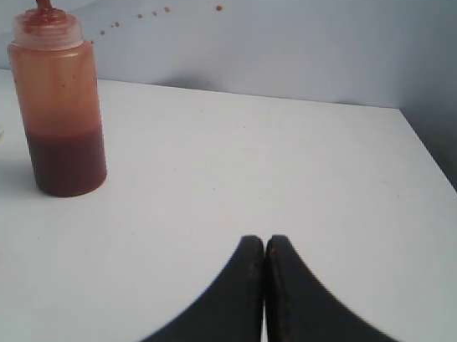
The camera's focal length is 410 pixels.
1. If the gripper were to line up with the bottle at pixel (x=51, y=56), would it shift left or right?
left
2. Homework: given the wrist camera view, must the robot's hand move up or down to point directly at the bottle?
up
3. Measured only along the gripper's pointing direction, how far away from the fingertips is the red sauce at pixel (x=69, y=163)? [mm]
292 mm
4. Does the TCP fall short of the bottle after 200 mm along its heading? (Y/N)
Y
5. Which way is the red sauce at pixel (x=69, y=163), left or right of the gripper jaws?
left
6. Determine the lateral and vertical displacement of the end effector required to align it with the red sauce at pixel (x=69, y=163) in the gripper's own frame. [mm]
left 186 mm, down 63 mm
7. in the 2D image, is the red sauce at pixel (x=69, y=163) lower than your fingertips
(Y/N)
N
